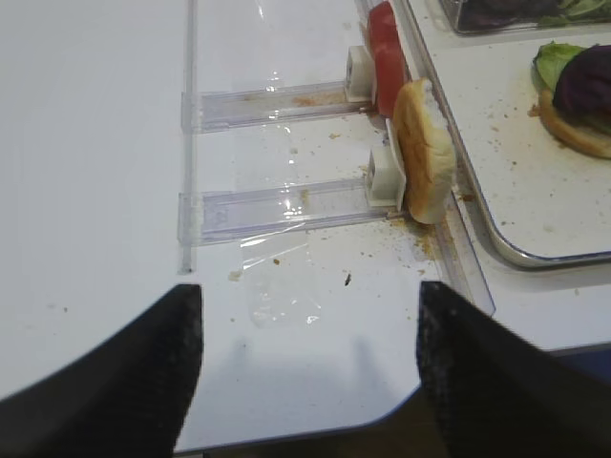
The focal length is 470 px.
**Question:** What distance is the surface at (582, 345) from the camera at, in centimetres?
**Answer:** 27.1 centimetres

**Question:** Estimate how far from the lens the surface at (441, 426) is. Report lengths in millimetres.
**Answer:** 104 millimetres

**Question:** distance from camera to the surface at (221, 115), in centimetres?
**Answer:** 38.0 centimetres

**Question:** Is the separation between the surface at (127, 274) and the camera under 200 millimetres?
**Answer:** no

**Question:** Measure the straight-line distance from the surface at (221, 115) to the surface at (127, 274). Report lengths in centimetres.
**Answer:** 14.7 centimetres

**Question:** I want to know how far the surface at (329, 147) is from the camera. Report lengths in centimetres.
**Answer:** 35.9 centimetres

